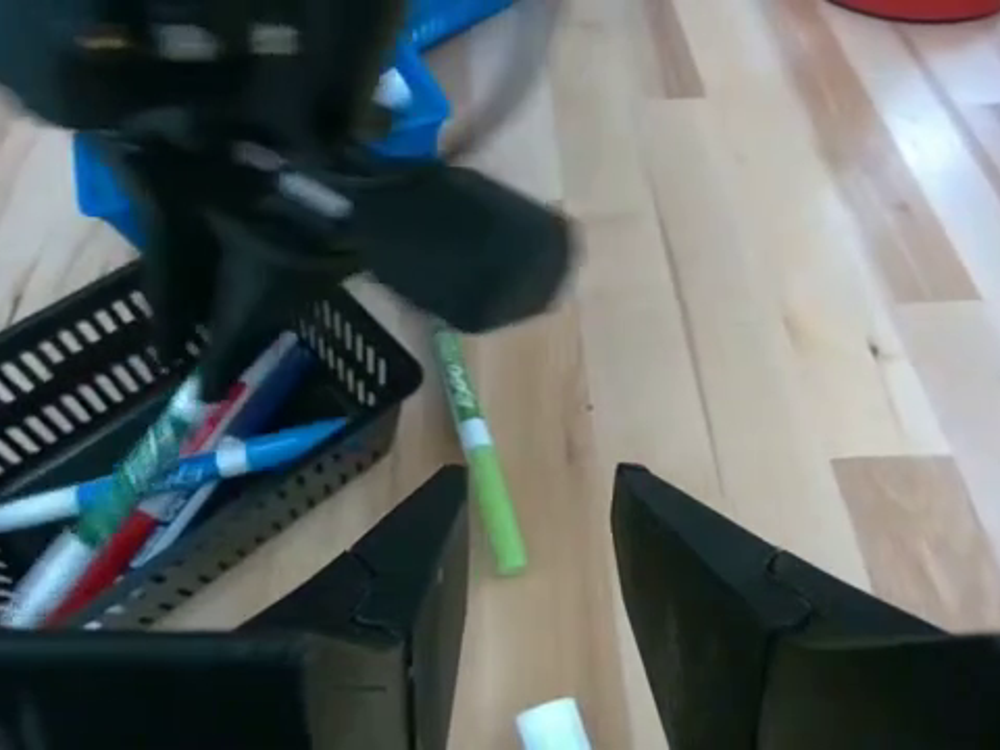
- Should someone behind the camera, looking the same way, grab the blue marker at <259, 455> with their right or left hand if they want to reach across their body?
- right
- In the camera view, does sliding the blue marker at <259, 455> away from the green marker at <471, 428> mean moving it right or left?
- left
